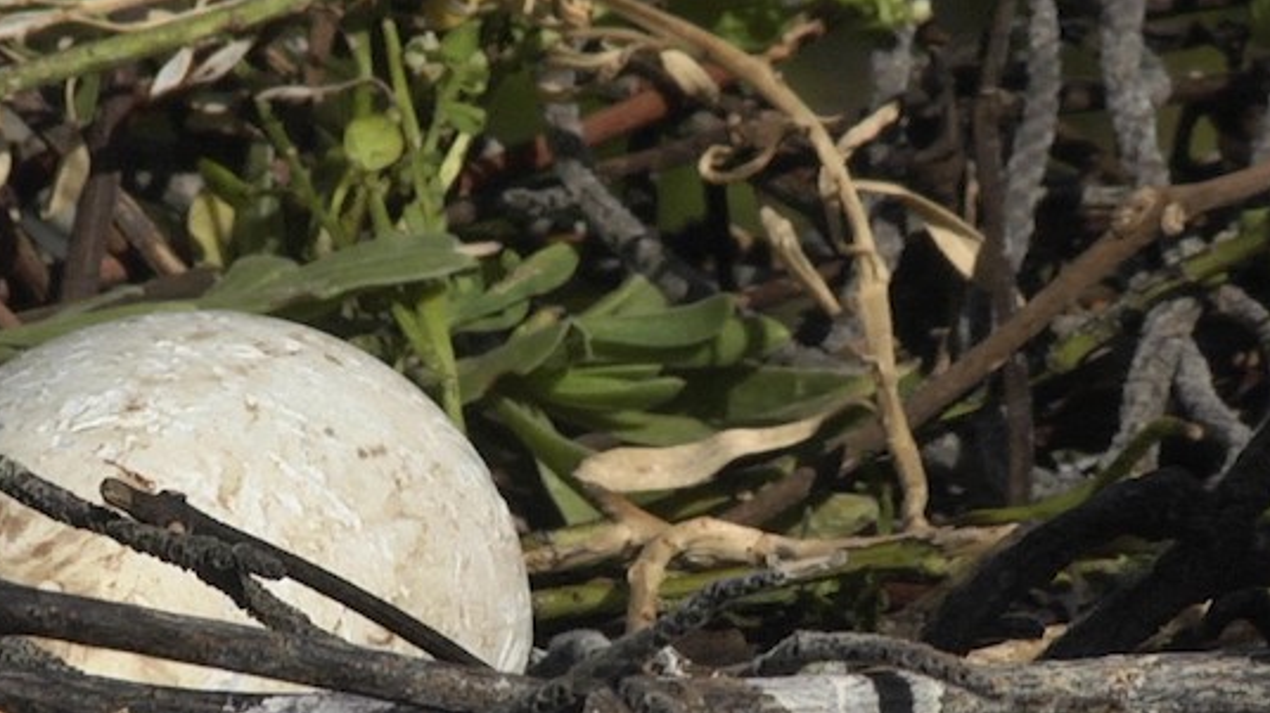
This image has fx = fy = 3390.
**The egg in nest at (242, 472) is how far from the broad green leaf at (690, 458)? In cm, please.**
About 6.1 cm

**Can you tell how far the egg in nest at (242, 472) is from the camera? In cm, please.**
About 32.0 cm

